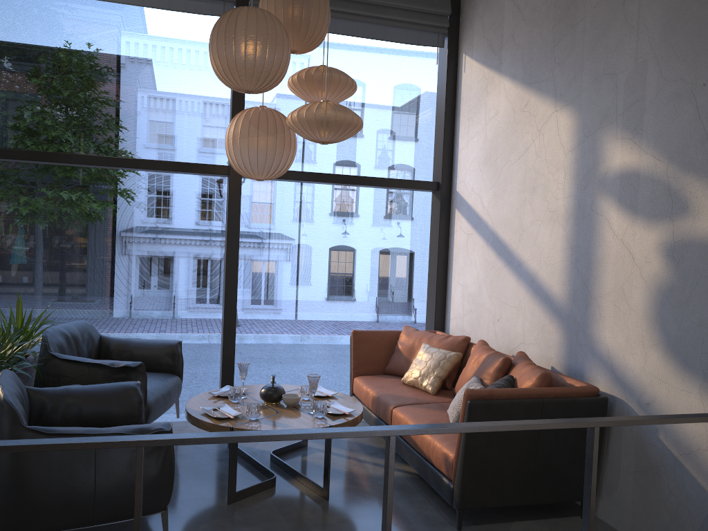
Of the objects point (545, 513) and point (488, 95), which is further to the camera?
point (488, 95)

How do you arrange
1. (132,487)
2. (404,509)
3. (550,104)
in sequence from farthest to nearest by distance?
(550,104) > (404,509) > (132,487)

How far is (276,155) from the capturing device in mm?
3871

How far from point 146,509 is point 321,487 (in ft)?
3.43

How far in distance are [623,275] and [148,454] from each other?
2.54 m

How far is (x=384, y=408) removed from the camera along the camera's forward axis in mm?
4213

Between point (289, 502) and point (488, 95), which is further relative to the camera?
point (488, 95)

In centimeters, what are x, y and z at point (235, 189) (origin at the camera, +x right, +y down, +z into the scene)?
(-94, -60, 487)

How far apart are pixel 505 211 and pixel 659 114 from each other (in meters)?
1.51

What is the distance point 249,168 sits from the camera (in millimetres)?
3896

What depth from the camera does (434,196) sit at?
5.48 metres

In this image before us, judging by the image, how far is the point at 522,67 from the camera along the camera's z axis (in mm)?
4312

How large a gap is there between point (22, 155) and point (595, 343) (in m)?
4.13

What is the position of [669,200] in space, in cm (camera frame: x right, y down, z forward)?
(153, -32, 297)

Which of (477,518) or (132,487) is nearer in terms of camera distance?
(132,487)

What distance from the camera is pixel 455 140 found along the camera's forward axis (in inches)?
210

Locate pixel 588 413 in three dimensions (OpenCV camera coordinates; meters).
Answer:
(1.23, 0.78, 3.22)

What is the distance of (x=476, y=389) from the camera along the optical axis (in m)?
3.09

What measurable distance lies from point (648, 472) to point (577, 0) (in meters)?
2.73

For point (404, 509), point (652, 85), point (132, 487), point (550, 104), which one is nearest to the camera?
point (132, 487)

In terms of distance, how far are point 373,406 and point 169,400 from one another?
4.67 ft

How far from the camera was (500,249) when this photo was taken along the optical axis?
451 centimetres

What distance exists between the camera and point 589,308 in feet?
11.5
